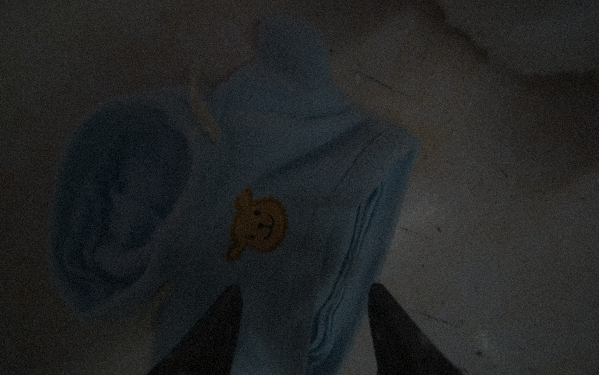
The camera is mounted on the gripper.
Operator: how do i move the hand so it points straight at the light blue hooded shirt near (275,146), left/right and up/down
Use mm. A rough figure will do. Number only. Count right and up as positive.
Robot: -12, 56
